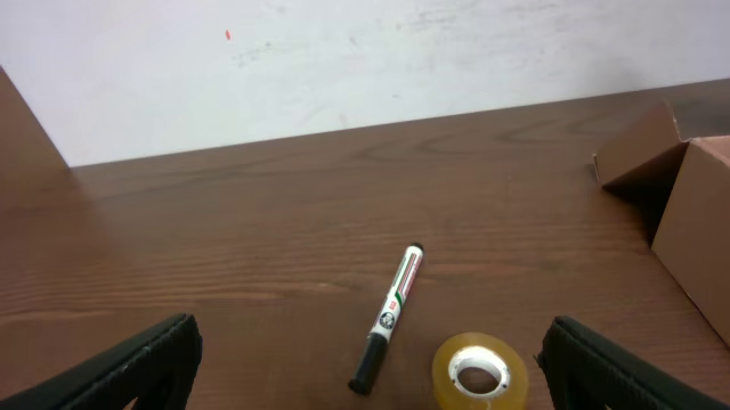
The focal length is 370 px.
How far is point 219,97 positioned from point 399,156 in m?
0.304

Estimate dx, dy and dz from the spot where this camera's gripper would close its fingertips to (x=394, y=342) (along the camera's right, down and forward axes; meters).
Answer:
(0.021, 0.066, 0.174)

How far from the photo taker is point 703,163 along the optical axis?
0.237 m

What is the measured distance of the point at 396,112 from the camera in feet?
1.935

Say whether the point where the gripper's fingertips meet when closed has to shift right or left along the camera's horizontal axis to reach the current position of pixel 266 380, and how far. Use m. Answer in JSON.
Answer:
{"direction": "left", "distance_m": 0.069}

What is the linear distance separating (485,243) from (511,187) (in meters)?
0.101

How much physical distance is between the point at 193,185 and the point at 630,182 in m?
0.530

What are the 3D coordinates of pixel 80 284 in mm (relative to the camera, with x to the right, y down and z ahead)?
(-295, 81, 376)

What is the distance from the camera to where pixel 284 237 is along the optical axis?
15.51 inches

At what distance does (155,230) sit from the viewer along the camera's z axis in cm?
44.3

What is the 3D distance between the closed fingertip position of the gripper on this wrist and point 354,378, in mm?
163

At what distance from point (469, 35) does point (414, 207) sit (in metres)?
0.289

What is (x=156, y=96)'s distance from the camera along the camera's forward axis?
1.900ft

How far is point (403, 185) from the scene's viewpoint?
44.4 cm

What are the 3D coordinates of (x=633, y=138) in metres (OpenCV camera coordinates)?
(0.232, -0.059, 0.319)

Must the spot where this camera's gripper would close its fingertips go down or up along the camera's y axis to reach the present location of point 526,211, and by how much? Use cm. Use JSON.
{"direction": "up", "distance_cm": 2.8}

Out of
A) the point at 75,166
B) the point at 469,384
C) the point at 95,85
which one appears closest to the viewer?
the point at 469,384

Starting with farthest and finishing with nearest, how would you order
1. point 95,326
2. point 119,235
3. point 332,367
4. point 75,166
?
point 75,166 → point 119,235 → point 95,326 → point 332,367

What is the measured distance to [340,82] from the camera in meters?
0.564

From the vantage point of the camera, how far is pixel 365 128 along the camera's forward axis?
602mm

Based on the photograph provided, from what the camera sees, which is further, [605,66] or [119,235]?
[605,66]

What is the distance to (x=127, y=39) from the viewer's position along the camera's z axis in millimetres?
533

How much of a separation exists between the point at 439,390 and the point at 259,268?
8.25 inches

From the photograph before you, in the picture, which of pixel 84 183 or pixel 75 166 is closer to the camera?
pixel 84 183

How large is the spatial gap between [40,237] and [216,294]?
0.312 m

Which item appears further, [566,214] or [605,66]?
[605,66]

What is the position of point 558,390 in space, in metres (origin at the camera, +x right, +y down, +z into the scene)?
(0.045, 0.044, 0.087)
